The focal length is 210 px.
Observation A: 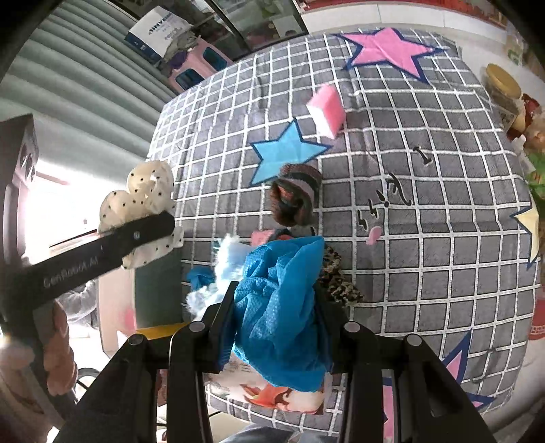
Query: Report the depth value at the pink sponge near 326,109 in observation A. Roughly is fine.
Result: 217 millimetres
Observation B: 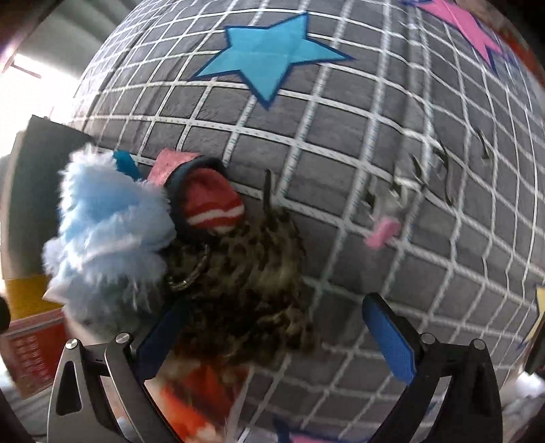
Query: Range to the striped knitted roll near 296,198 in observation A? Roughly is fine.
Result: 215 millimetres
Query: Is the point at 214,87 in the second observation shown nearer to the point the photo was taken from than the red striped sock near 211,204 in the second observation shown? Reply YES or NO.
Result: NO
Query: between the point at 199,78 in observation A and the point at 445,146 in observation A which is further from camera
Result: the point at 199,78 in observation A
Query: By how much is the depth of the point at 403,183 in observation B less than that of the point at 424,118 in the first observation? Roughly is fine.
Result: 92 millimetres
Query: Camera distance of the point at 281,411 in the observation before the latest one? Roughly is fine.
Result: 219 millimetres
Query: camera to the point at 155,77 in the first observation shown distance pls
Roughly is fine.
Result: 911 millimetres
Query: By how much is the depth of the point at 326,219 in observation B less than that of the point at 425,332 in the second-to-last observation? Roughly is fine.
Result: 49 millimetres
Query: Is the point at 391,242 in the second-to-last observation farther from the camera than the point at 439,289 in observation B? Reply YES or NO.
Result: YES
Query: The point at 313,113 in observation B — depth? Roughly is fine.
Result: 132 millimetres
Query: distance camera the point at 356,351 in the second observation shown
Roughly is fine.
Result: 131 millimetres
